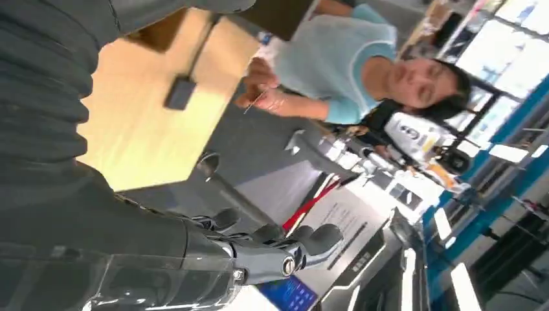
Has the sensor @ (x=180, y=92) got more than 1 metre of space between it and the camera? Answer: No.
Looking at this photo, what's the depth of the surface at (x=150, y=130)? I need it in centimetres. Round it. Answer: 58
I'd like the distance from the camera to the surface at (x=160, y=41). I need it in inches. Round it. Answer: 13
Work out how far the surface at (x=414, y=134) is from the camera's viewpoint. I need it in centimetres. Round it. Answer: 186
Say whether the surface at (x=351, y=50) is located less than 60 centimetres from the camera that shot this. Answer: No.
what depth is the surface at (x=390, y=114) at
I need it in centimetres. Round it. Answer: 190
